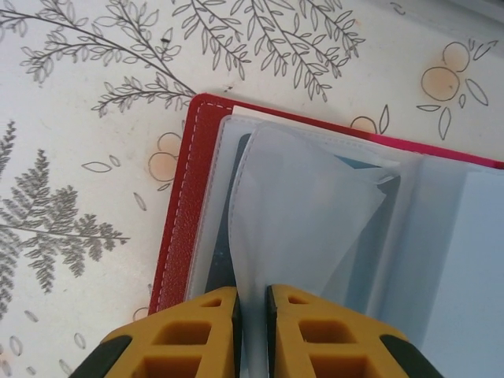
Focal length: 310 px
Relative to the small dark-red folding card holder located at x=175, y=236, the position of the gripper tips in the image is lower.
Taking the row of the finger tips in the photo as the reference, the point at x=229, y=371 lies below it.
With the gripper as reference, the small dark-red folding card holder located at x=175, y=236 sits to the left.
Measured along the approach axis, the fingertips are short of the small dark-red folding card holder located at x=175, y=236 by 17 mm.
